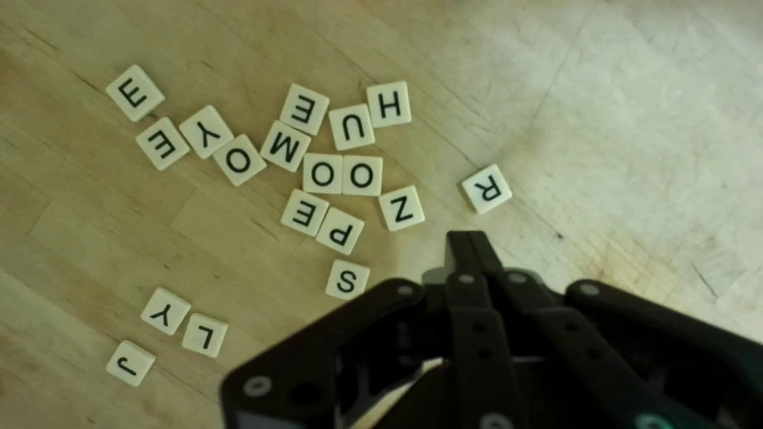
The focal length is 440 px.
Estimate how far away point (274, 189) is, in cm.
21.4
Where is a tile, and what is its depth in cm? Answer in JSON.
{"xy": [133, 91], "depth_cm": 20.0}
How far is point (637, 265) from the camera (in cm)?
22.4
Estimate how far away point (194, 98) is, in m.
0.20
